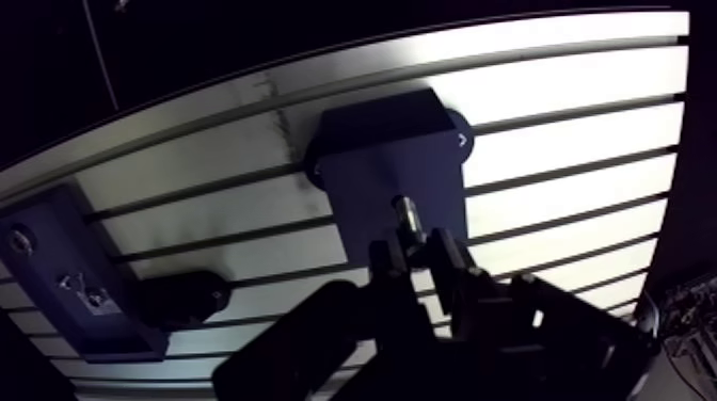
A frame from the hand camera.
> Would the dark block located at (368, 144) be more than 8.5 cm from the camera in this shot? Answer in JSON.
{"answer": true}
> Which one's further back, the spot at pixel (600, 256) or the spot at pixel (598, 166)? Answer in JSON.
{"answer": "spot at pixel (600, 256)"}
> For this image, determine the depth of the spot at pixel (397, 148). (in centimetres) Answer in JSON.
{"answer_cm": 20.6}
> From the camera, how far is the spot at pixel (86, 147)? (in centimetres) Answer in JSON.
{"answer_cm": 27.9}
